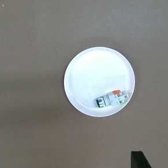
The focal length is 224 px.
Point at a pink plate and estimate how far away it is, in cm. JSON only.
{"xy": [93, 74], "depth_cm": 59.6}
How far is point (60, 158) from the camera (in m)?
0.63
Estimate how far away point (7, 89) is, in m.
0.61
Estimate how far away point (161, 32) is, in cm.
57.9
